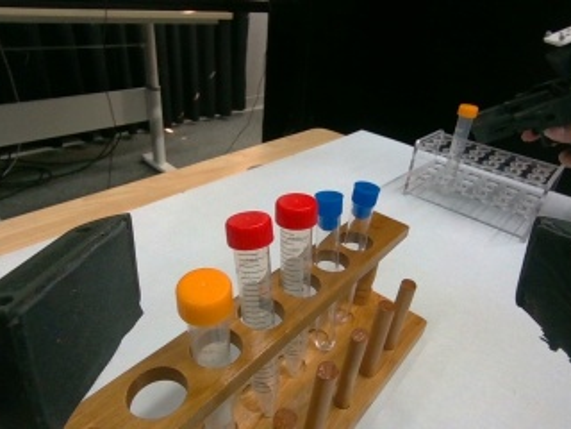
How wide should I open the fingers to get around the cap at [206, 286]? about 22 mm
